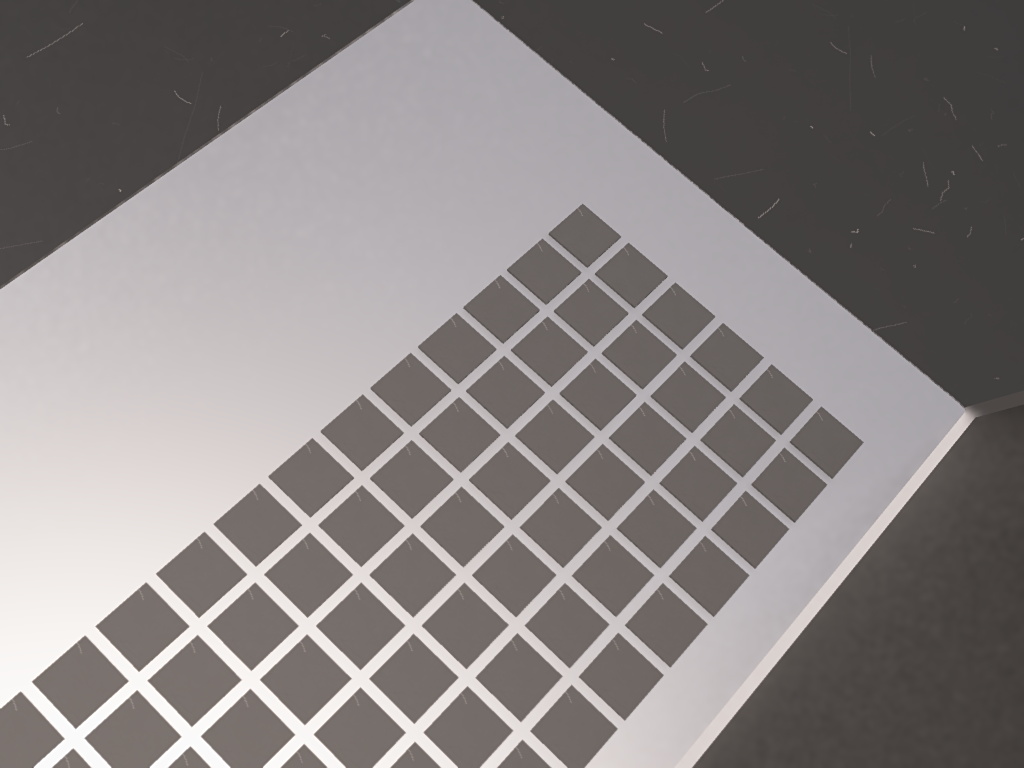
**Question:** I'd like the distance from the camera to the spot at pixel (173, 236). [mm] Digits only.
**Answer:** 356

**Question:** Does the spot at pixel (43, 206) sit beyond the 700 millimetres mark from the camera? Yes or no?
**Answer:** No

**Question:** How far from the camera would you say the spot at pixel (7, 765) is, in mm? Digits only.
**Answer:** 287

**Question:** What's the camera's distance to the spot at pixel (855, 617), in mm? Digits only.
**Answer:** 309

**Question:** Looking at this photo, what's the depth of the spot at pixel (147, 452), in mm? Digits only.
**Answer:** 327

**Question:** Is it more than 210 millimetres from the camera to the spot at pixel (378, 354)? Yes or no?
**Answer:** Yes

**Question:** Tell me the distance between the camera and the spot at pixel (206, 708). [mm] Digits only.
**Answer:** 300

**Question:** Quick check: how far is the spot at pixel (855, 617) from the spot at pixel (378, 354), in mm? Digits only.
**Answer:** 146

